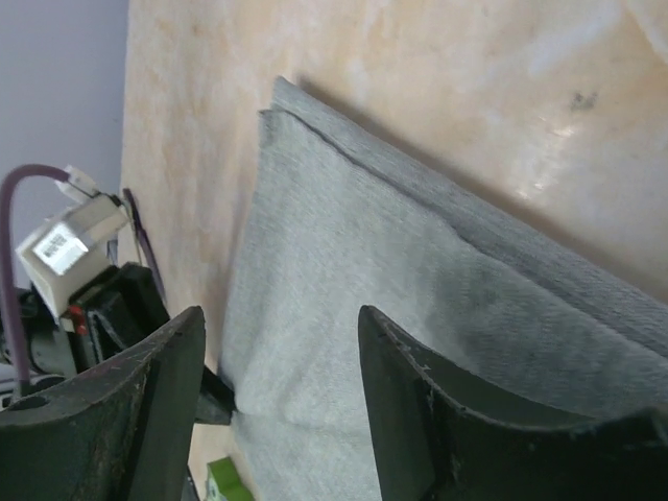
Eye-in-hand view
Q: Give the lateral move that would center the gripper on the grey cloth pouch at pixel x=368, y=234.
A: For the grey cloth pouch at pixel x=368, y=234: 3.4 cm right.
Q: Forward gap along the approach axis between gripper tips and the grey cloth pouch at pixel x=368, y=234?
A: 4.3 cm forward.
